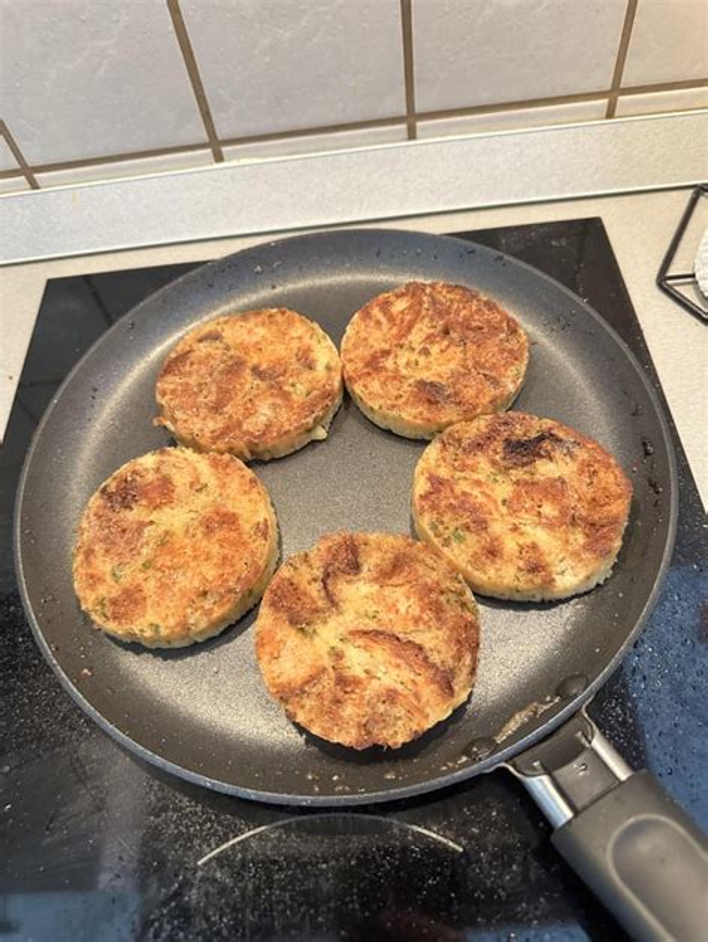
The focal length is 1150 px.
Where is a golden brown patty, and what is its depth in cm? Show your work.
Pixel: (366, 638)
Edge pixels: (259, 617), (474, 662)
Span in the image = √((474 - 259)² + (662 - 617)²) = 220 px
Physical span ≈ 9.1 cm
Depth = focal length · physical span / span in the image = 1150 · 9.1 / 220 = 47.6 cm
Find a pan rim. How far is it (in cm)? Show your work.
Pixel: (413, 787)
Edge pixels: (54, 666), (672, 447)
Span in the image = √((672 - 54)² + (666 - 447)²) = 656 px
Physical span ≈ 25.7 cm
Depth = focal length · physical span / span in the image = 1150 · 25.7 / 656 = 45.1 cm
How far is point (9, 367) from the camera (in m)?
0.636
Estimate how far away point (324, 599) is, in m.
0.492
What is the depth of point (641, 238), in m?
0.631
